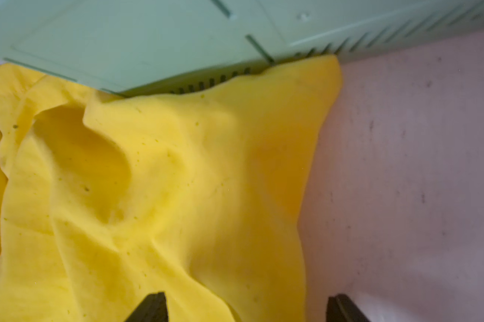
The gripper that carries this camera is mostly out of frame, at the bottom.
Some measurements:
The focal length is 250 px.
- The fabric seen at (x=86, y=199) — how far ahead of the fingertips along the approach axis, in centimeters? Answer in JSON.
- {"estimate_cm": 5.2}
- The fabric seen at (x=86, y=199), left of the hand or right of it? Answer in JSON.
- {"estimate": "left"}
